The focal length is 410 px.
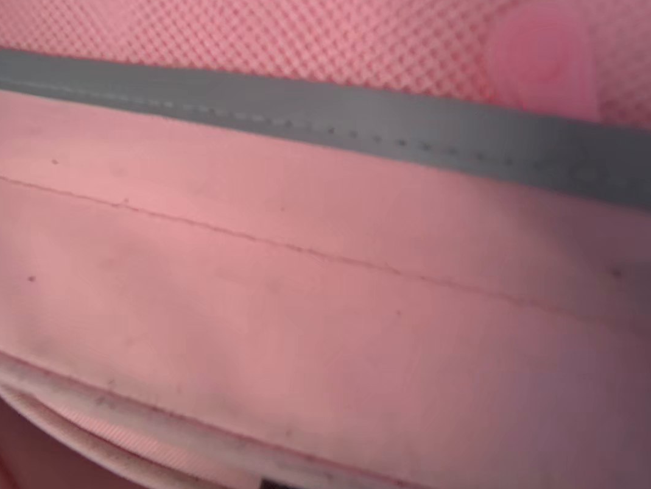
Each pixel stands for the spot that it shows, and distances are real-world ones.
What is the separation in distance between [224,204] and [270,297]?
0.058ft

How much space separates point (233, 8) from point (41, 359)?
0.235 feet

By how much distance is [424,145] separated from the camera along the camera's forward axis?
0.214 ft

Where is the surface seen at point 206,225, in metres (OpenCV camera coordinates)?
(-0.022, -0.003, 0.074)

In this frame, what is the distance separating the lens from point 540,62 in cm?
6.2

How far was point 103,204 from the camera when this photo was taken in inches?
3.06

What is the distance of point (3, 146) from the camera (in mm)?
78

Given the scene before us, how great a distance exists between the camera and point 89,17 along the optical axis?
74 mm

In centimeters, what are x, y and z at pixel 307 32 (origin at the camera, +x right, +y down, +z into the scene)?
(-0.3, -3.2, 6.7)

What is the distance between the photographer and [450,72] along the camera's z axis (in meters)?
0.06

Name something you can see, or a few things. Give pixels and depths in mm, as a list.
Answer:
- smooth grey strip [331, 114]: 67 mm

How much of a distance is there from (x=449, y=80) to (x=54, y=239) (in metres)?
0.08

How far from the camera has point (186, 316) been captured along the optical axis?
0.07 m

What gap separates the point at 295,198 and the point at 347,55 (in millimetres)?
22

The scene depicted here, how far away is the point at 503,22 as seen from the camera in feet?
0.21
